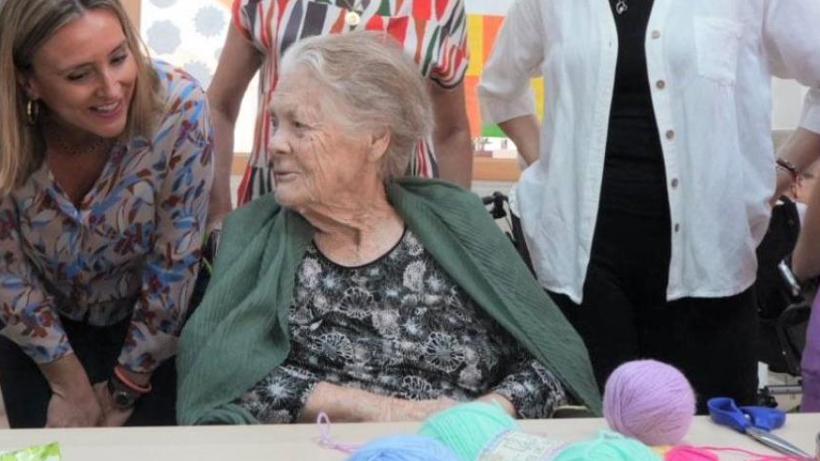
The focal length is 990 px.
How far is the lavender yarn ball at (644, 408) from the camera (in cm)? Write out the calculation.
Opposite edges: (602, 403), (697, 403)
Physical span ≈ 10.9 cm
Span in the image = 697 − 602 = 95 px
Distance from the camera = focal length × physical span / span in the image = 990 × 10.9 / 95 = 113.6 cm
